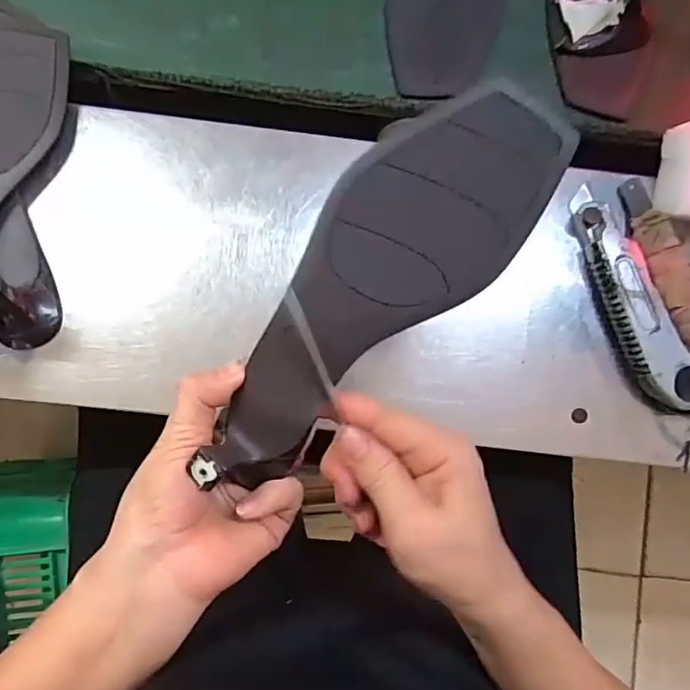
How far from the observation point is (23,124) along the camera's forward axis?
35.9cm

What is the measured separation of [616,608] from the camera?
112.2 centimetres

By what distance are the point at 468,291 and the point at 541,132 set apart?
7.5cm

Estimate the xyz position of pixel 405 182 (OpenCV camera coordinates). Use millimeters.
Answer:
(26, -70, 255)

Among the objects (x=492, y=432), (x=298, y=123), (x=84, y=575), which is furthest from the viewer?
(x=298, y=123)

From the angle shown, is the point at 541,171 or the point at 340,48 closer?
the point at 541,171

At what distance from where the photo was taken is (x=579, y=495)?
1.25 m

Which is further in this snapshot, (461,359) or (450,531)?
(461,359)

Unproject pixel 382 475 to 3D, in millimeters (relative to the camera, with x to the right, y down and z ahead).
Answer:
(18, 64, 267)

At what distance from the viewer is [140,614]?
24.0cm

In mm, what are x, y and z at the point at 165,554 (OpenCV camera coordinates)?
(-82, 96, 243)

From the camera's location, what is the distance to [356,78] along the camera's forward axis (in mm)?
422

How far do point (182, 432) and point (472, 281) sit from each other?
0.15 m

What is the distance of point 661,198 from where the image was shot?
0.40 m

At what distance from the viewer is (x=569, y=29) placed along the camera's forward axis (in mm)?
431

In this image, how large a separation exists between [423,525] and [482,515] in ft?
0.10

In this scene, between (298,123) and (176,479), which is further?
(298,123)

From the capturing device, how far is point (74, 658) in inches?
9.25

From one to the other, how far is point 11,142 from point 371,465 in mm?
302

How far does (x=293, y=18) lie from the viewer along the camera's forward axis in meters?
0.42

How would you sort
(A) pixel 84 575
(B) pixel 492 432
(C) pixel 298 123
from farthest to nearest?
(C) pixel 298 123
(B) pixel 492 432
(A) pixel 84 575

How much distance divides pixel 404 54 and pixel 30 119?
25.8 cm

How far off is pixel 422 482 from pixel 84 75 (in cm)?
36.2
